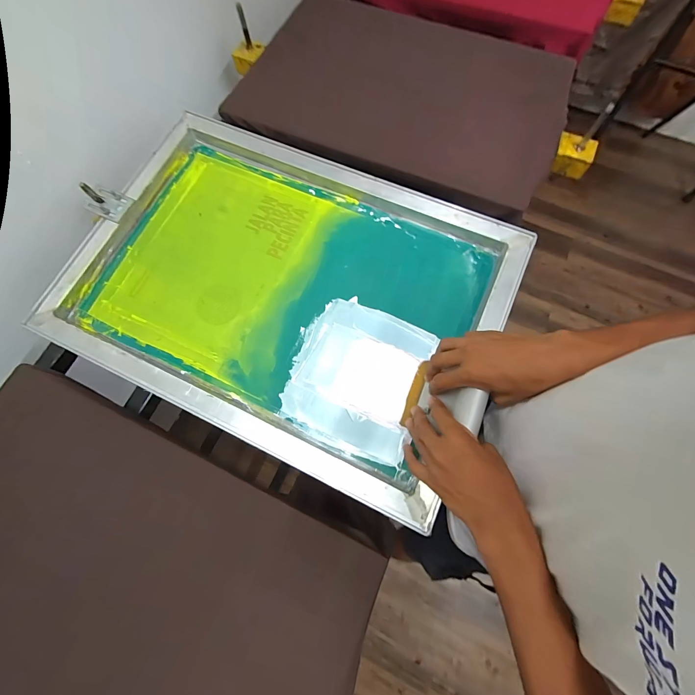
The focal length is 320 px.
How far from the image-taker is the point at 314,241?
534 mm

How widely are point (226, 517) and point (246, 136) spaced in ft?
2.245

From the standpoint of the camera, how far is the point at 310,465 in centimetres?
41.9

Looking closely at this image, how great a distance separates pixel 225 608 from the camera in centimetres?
43.4

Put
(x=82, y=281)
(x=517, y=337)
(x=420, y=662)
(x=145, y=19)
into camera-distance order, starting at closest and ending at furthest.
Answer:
(x=517, y=337) < (x=82, y=281) < (x=145, y=19) < (x=420, y=662)

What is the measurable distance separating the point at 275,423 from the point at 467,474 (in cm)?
27.0

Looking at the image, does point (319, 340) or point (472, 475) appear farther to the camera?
point (319, 340)

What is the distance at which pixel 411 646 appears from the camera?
3.562ft

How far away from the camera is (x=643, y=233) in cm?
155.6

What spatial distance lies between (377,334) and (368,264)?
122mm

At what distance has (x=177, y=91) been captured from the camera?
833mm

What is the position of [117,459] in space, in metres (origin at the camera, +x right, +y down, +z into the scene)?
(-0.414, 0.203, 0.572)

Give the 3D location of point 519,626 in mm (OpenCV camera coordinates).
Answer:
(144, 233, 265)

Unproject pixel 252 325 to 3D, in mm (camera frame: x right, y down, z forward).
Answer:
(-150, -35, 499)

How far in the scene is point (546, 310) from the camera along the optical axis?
1.412 metres

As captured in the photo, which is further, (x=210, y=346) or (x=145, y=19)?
(x=145, y=19)

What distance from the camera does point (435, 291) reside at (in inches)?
20.09

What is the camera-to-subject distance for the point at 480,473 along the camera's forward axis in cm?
29.8

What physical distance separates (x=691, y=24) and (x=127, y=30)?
81.92 inches

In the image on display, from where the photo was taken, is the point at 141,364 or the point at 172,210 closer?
the point at 141,364

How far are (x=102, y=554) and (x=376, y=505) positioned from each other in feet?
1.323

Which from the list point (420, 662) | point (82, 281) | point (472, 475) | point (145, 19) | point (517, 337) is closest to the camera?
point (472, 475)

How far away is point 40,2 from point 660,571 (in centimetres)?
118.0
